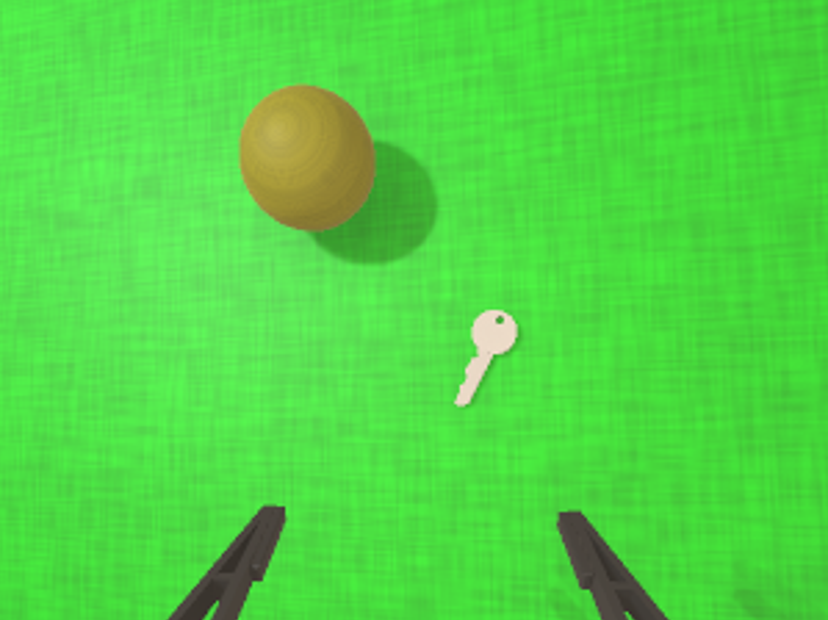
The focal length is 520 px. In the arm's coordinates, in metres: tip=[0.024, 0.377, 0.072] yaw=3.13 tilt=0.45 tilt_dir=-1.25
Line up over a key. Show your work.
Key: at (488, 347)
Where the gripper would land: (458, 465)
Error right in the picture ≈ 0.014 m
Error up in the picture ≈ 0.056 m
Picture right, in the arm's axes = (cos(yaw), sin(yaw)) = (cos(3.13), sin(3.13)) = (-1.000, 0.012)
Picture up, in the arm's axes = (-sin(yaw), cos(yaw)) = (-0.012, -1.000)
Move = error right * picture right + error up * picture up = 0.014 * (-1.000, 0.012) + 0.056 * (-0.012, -1.000) = (-0.015, -0.056) m
Goal = tip + move = (0.024, 0.377) + (-0.015, -0.056) = (0.009, 0.321) m
Distance to move = sqrt((-0.015)^2 + (-0.056)^2) = 0.058 m
Lined up before the move (within 0.02 m)? 0.058 >= 0.02, so no
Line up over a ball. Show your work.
Ball: at (306, 159)
Where the gripper would land: (458, 465)
Error right in the picture ≈ -0.057 m
Error up in the picture ≈ 0.127 m
Picture right, in the arm's axes = (cos(yaw), sin(yaw)) = (cos(3.13), sin(3.13)) = (-1.000, 0.012)
Picture up, in the arm's axes = (-sin(yaw), cos(yaw)) = (-0.012, -1.000)
Move = error right * picture right + error up * picture up = -0.057 * (-1.000, 0.012) + 0.127 * (-0.012, -1.000) = (0.055, -0.128) m
Goal = tip + move = (0.024, 0.377) + (0.055, -0.128) = (0.079, 0.249) m
Distance to move = sqrt(0.055^2 + (-0.128)^2) = 0.139 m
Lined up before the move (within 0.02 m)? 0.139 >= 0.02, so no
